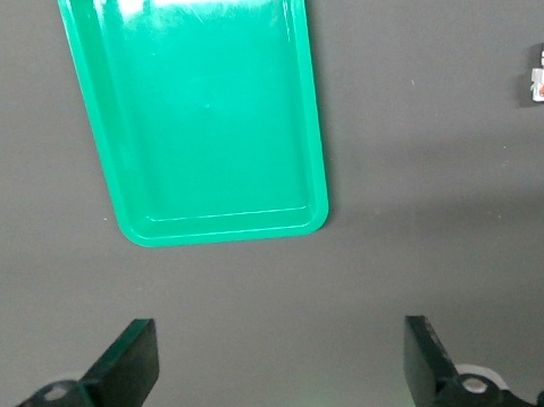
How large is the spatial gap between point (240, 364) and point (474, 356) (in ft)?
1.087

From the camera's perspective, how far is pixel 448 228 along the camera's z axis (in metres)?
0.534

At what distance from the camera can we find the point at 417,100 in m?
0.485

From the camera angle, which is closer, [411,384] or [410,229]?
[411,384]

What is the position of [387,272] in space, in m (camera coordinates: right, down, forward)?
(0.151, 0.090, 0.569)

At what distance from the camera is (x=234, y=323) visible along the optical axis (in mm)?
633

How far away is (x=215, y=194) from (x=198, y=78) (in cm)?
14.4

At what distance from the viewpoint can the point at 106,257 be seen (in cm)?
62.7

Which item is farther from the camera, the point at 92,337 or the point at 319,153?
the point at 92,337

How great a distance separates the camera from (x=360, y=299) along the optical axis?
23.18 inches

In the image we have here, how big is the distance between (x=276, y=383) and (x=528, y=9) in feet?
1.924

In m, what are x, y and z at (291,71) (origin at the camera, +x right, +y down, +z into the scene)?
(0.022, -0.150, 0.495)

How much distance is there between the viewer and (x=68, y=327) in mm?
681

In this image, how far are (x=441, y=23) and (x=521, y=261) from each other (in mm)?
311

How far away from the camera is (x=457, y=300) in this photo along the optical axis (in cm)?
56.7

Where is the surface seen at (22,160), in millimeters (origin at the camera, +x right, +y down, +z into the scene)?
(-321, -56, 592)

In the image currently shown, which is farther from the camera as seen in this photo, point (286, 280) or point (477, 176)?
point (286, 280)

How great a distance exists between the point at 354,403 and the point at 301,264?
0.240 m

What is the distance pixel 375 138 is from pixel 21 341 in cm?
60.6

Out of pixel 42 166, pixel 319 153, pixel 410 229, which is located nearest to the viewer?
pixel 319 153

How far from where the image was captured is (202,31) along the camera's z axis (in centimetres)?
49.5

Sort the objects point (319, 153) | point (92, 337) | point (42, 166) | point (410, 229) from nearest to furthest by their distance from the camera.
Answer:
point (319, 153) → point (410, 229) → point (42, 166) → point (92, 337)

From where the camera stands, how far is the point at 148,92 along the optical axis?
0.531 metres
